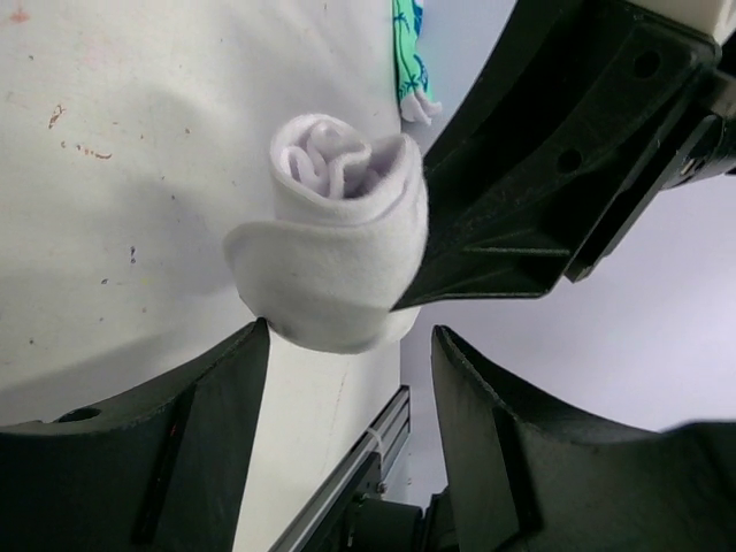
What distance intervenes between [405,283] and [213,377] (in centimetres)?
6.7

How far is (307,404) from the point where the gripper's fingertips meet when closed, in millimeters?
192

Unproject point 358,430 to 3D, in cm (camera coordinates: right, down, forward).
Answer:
(-0.8, 14.9, 44.2)

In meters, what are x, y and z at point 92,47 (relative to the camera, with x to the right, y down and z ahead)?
(-0.093, -0.078, 0.150)

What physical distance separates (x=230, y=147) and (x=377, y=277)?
0.139 m

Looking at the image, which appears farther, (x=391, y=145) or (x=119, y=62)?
(x=119, y=62)

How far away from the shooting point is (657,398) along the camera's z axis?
0.564 meters

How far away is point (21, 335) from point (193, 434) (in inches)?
3.16

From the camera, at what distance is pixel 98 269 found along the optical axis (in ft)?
0.505

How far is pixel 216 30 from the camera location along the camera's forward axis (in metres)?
0.215

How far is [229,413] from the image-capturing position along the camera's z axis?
4.25 inches

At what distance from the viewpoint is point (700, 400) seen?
21.65 inches

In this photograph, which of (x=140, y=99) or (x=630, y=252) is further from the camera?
(x=630, y=252)

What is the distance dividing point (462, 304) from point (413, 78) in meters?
0.302

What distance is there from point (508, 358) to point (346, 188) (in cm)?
55.3

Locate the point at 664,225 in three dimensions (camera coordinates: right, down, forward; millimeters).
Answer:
(369, -66, 552)

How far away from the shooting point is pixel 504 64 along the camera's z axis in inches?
6.33

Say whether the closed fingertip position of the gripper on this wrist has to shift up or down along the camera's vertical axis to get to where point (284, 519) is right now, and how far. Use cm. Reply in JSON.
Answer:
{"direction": "down", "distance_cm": 14.0}

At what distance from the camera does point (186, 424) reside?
0.084m

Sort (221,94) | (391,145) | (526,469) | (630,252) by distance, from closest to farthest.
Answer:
(526,469), (391,145), (221,94), (630,252)

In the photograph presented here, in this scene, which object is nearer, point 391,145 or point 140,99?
point 391,145

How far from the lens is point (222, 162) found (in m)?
0.221

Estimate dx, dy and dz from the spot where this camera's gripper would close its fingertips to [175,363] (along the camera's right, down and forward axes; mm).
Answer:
(-76, 19, 42)

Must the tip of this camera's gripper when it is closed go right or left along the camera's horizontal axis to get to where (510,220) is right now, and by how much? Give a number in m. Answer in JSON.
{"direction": "right", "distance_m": 0.057}

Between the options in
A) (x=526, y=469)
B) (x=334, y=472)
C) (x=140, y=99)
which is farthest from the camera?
(x=334, y=472)

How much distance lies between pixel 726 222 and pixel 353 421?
1.636 feet

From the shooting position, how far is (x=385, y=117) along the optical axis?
52.1 centimetres
